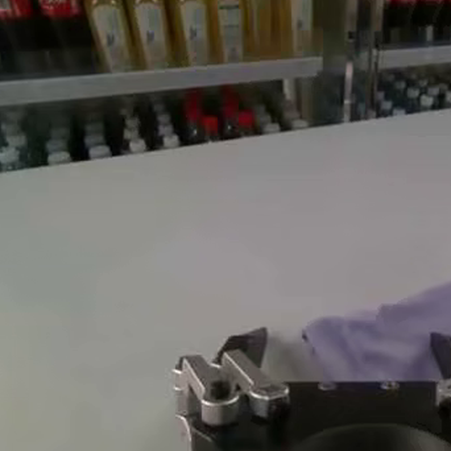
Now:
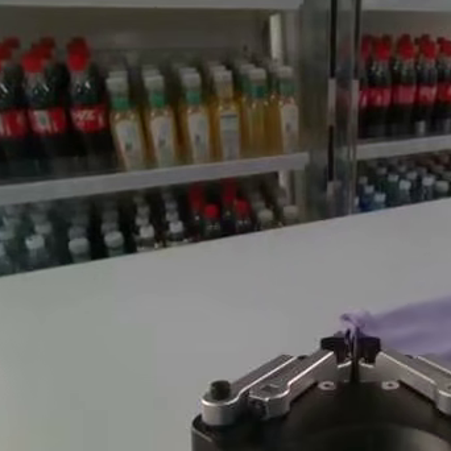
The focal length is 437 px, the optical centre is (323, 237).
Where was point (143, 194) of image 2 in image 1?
[131, 103]
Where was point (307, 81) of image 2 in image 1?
out of view
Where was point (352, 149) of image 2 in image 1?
[374, 55]
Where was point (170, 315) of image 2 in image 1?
[176, 235]
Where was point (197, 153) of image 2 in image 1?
[192, 52]
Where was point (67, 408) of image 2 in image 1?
[38, 360]
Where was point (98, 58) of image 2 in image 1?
out of view
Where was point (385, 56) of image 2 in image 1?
out of view
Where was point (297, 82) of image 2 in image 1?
out of view
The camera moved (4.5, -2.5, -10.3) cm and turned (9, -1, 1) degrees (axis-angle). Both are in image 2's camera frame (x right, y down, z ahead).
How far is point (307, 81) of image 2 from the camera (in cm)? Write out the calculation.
Match in image 1: out of view, so can't triangulate
Depth by eye ≈ 102.7 cm
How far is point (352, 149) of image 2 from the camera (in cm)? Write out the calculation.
Match in image 1: (374, 55)
Lens distortion: small
Without the rotation = (374, 55) rotated by (-9, 1, -1) degrees = (377, 130)
Disparity in x = 377 - 352 = 25 px
Pixels from centre = 377 - 323 = 54 px
Depth = (focal length · move right - pixels from centre · move ahead) / disparity = (437 · 4.5 - 54 · (-10.3)) / 25 = (1966.5 - (-556.2)) / 25 = 2522.7 / 25 = 100.9 cm
